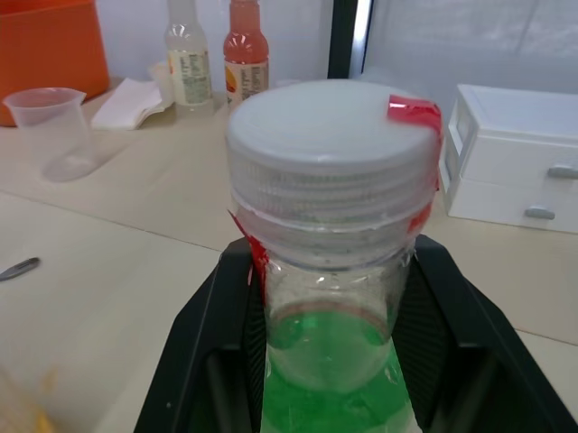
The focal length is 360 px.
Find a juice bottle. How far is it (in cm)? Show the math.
Location: (246, 49)
Opposite edges: (224, 55), (267, 55)
Size in the image = 267 - 224 = 43 px
True size ≈ 5.8 cm
Distance from the camera = focal length * true size / size in the image = 360 * 5.8 / 43 = 48.6 cm
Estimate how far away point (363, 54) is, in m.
0.698
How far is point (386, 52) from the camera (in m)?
0.678
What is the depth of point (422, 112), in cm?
6.3
